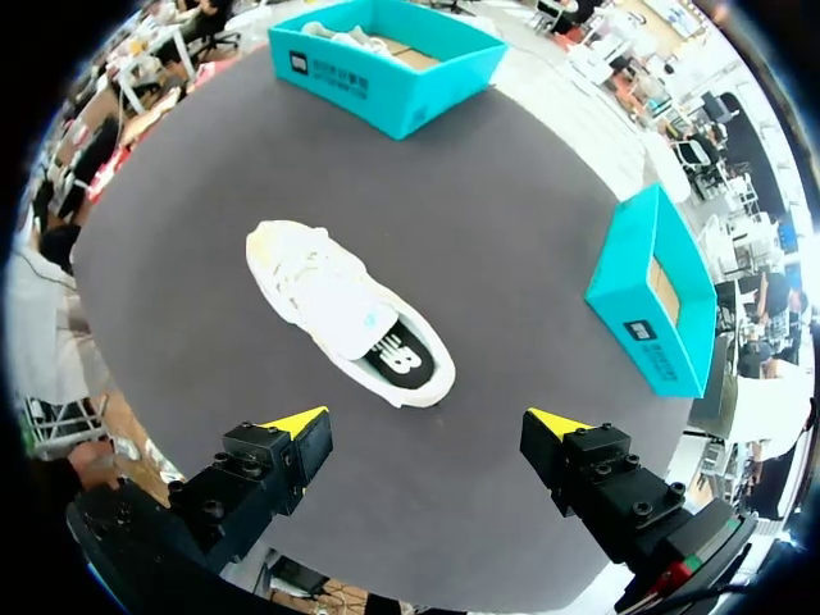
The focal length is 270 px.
- Is the gripper opening of 5 cm too narrow to fit around the tongue? Return a boolean.
= True
- From the black insole at [400, 358] to the tongue at [342, 314]: what is the 3D move in camera-relative left/right, up/down and forward/back? Answer in centimetres. Roughly is fine. Count right and down and forward as positive.
= [-4, -5, -6]
